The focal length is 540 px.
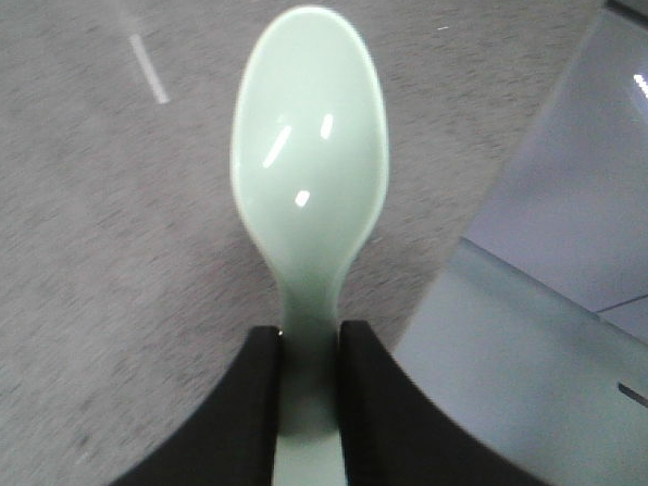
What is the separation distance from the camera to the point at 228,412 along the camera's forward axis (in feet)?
0.27

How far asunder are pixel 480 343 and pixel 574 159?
53.9 centimetres

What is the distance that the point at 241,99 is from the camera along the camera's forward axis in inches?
5.79

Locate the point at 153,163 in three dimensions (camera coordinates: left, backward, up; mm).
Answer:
(137, -430, 64)

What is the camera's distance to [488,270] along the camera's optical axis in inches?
48.95

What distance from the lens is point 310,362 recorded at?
0.12 meters

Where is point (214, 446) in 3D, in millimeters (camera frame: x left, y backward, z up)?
(15, -73, -27)

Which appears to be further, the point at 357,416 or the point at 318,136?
the point at 318,136

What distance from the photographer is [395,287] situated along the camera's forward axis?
1.331 ft

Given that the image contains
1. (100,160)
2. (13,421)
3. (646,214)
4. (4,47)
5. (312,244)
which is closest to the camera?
(312,244)

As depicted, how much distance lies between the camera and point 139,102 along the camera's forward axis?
449mm

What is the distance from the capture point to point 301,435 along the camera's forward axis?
11.2 cm

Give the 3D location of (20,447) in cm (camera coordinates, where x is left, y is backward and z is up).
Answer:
(19.8, -35.2, -13.3)

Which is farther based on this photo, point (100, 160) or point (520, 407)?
point (520, 407)

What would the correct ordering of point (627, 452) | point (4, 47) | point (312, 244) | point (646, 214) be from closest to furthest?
point (312, 244) → point (4, 47) → point (646, 214) → point (627, 452)

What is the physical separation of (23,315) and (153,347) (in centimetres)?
9.3

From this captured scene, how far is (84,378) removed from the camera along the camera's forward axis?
36.7cm

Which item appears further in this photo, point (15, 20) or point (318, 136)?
point (15, 20)

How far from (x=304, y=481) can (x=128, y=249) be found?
12.50 inches

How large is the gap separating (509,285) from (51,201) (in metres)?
1.04

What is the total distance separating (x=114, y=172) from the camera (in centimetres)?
42.4

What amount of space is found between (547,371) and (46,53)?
3.635 ft

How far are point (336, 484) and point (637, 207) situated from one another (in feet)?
2.66
